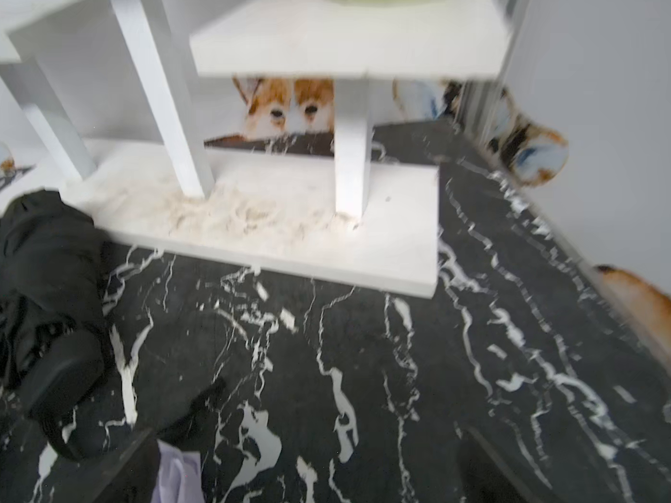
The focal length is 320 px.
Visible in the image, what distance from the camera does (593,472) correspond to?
0.182 meters

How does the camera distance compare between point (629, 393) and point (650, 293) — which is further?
point (650, 293)

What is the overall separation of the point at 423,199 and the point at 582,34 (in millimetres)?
211

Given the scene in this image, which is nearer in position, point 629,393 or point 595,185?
point 629,393

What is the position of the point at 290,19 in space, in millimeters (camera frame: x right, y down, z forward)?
(-27, -125, 189)

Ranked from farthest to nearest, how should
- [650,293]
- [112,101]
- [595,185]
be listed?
[112,101] > [595,185] > [650,293]

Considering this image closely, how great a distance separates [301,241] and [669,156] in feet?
0.954

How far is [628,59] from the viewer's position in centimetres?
29.8

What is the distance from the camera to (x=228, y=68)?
0.177 meters

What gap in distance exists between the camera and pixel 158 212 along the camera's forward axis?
308 mm

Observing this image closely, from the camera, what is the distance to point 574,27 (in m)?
0.343

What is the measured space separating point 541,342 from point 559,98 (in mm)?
262

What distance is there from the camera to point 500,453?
7.9 cm

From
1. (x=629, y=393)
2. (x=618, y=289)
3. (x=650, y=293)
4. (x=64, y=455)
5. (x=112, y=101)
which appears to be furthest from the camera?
(x=112, y=101)

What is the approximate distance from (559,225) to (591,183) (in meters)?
0.050

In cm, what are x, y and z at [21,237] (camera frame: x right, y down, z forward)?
(-23.3, -1.0, 22.0)

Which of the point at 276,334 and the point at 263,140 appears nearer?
the point at 276,334

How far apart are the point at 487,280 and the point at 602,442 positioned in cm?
11.5

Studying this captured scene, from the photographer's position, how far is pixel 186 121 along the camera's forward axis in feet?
0.919

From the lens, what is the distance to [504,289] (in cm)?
26.5

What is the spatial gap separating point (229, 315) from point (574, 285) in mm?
272

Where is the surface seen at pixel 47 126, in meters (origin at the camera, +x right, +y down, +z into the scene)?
(-0.290, -0.118, 0.305)

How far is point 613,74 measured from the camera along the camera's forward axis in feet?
1.020
